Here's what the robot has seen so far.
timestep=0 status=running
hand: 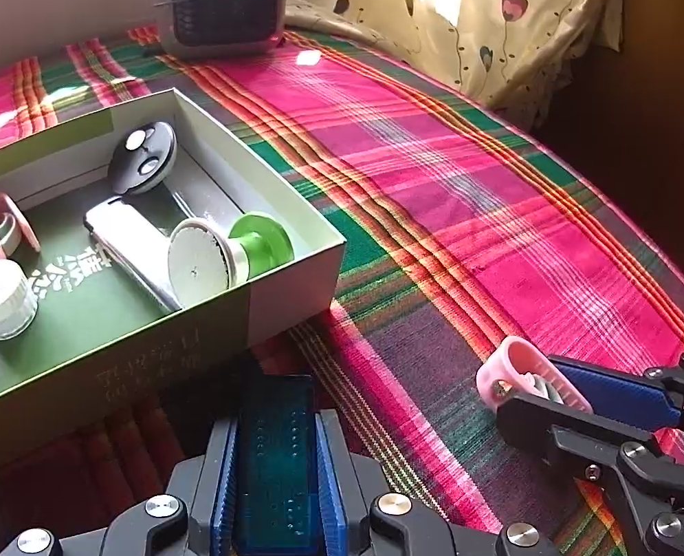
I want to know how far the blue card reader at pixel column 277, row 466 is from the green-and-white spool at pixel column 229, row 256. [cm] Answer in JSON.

{"estimate_cm": 6.1}

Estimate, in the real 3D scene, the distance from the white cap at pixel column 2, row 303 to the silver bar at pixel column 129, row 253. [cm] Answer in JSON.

{"estimate_cm": 5.4}

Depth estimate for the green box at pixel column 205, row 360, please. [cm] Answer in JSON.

{"estimate_cm": 12.9}

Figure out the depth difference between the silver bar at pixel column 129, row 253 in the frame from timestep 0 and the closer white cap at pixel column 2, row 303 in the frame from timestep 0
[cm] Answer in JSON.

{"estimate_cm": 3.5}

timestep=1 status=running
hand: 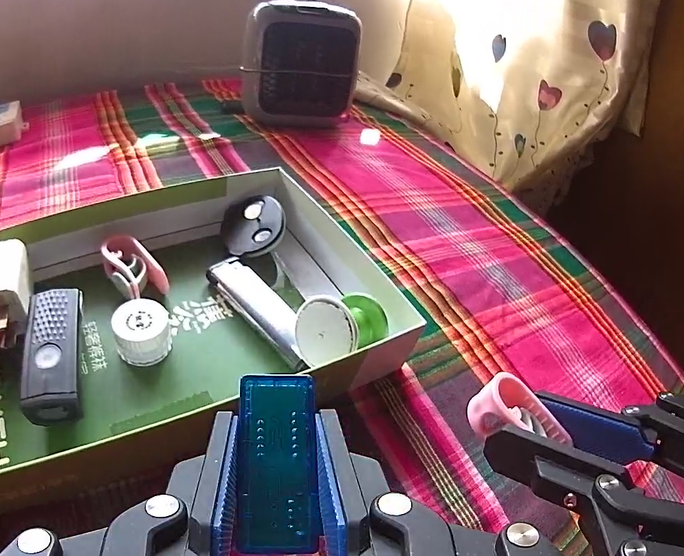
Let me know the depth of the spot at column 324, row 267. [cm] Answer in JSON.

{"estimate_cm": 25.5}

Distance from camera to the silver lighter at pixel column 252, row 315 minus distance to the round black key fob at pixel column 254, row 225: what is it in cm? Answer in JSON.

{"estimate_cm": -4.2}

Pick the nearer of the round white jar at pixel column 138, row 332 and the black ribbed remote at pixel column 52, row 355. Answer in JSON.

{"estimate": "black ribbed remote"}

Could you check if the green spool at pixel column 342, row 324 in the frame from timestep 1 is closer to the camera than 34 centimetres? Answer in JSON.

{"estimate": true}

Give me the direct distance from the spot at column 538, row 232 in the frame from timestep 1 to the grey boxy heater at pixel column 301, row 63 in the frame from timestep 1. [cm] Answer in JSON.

{"estimate_cm": 27.8}

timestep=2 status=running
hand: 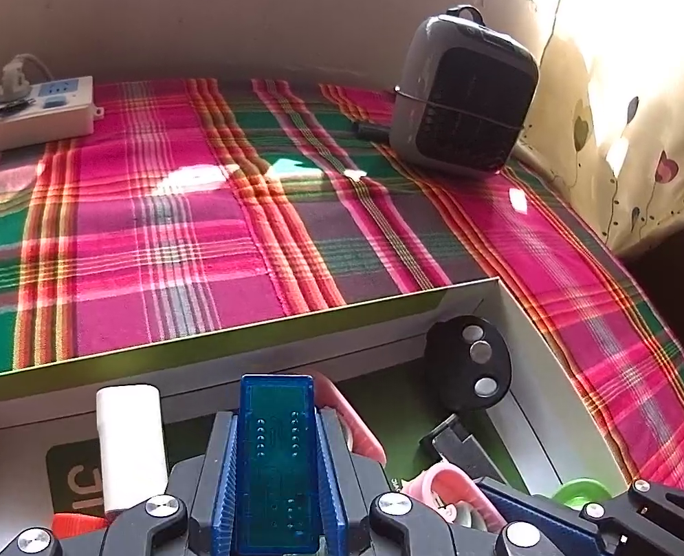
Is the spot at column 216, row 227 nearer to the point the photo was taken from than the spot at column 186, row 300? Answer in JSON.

{"estimate": false}

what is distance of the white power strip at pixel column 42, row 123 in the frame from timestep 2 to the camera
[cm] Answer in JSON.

{"estimate_cm": 23.7}

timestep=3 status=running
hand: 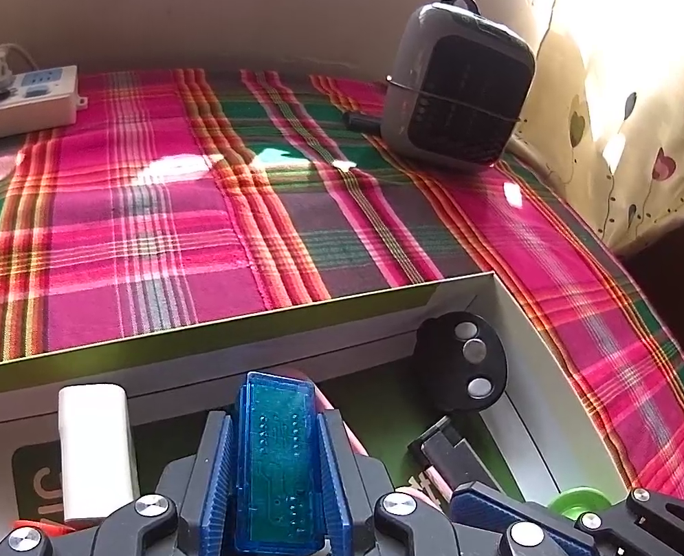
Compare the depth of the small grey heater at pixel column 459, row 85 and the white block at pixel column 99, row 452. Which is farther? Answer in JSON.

{"estimate": "small grey heater"}

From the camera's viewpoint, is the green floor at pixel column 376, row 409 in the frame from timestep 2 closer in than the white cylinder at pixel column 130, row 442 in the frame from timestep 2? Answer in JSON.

{"estimate": false}

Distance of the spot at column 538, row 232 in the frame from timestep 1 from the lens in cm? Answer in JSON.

{"estimate_cm": 37.6}

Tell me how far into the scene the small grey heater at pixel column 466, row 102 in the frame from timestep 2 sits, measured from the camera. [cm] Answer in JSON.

{"estimate_cm": 30.9}

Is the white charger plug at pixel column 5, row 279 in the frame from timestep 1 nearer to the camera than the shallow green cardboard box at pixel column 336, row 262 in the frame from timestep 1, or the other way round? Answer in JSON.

{"estimate": "white charger plug"}

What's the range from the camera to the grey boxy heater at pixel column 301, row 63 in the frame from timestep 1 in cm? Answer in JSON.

{"estimate_cm": 37.9}

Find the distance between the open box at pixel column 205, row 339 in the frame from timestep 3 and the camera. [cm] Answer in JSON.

{"estimate_cm": 12.9}

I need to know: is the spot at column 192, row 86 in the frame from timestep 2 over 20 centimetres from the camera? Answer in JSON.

{"estimate": true}

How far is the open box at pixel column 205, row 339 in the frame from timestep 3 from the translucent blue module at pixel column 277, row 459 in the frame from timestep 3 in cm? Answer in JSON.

{"estimate_cm": 4.7}

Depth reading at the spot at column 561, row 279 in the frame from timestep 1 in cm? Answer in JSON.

{"estimate_cm": 32.6}

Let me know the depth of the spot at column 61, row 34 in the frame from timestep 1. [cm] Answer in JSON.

{"estimate_cm": 38.8}

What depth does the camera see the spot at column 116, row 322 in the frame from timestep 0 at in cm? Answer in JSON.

{"estimate_cm": 14.0}

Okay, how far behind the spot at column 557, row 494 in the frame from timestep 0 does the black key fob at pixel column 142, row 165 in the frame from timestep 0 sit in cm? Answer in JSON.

{"estimate_cm": 5.6}

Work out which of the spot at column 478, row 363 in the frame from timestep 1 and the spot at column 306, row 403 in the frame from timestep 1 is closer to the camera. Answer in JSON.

{"estimate": "spot at column 306, row 403 in the frame from timestep 1"}

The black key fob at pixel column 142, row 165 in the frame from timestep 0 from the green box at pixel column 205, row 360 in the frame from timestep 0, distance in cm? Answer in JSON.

{"estimate_cm": 10.9}

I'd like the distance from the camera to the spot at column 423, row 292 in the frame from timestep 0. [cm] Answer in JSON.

{"estimate_cm": 17.9}

